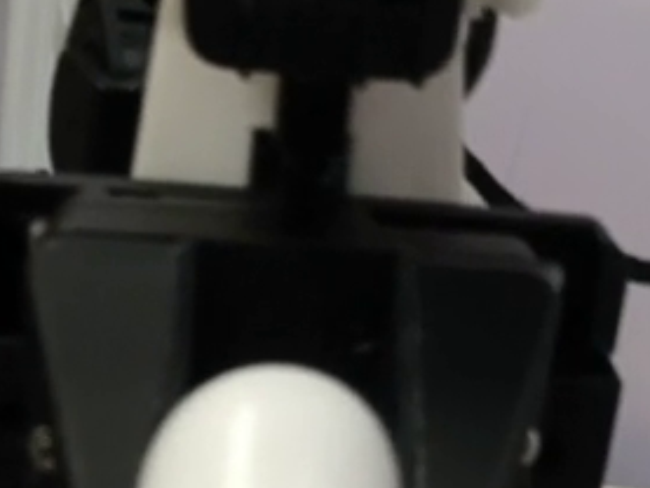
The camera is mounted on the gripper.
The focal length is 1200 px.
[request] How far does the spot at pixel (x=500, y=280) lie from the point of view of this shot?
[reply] Its depth is about 15.4 cm.
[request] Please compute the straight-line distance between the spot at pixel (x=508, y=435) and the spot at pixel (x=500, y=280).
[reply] Best guess: 2.7 cm.
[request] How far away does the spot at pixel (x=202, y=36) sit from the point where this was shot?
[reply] The spot at pixel (x=202, y=36) sits about 14.7 cm away.
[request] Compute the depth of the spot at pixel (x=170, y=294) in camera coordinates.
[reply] The camera is 14.5 cm from the spot at pixel (x=170, y=294).
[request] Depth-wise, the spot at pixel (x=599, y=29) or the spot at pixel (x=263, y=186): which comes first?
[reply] Looks like the spot at pixel (x=263, y=186).
